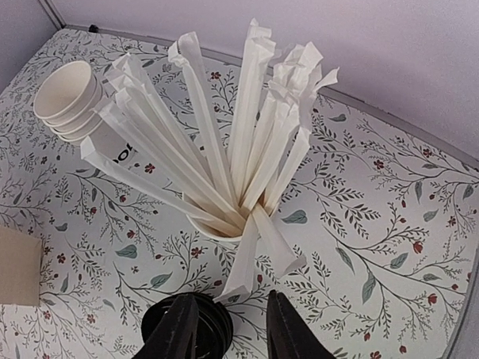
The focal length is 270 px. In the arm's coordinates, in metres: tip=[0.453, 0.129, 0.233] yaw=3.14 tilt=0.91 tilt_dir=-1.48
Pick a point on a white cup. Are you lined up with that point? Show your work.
White cup: at (219, 231)
Spot straight below the gripper: (254, 295)
Offset right in the image: about -0.025 m
Offset up in the image: about 0.061 m
Image right, in the arm's axes = (cos(yaw), sin(yaw)) = (cos(3.14), sin(3.14)) = (-1.000, 0.002)
Image up, in the arm's axes = (-sin(yaw), cos(yaw)) = (-0.002, -1.000)
Move = offset right * image right + offset up * image up = -0.025 * (-1.000, 0.002) + 0.061 * (-0.002, -1.000) = (0.025, -0.061) m
Target = tip + move = (0.453, 0.129) + (0.025, -0.061) = (0.478, 0.068) m
Distance to move = sqrt(0.025^2 + (-0.061)^2) = 0.066 m
Lined up (within 0.02 m)? 0.066 >= 0.02, so no
